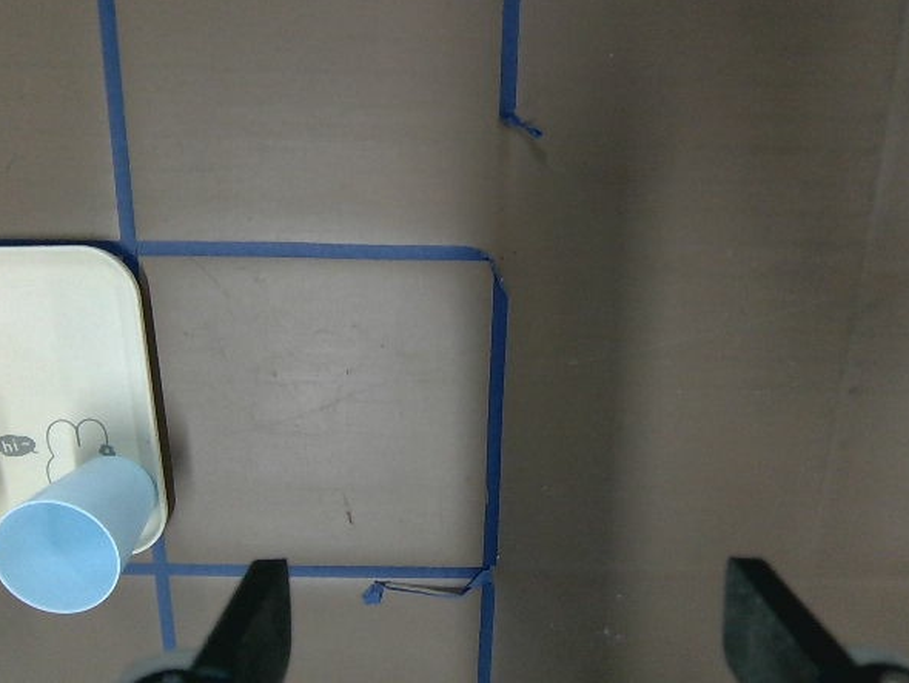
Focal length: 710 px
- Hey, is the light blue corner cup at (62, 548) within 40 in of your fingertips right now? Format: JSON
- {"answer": true}
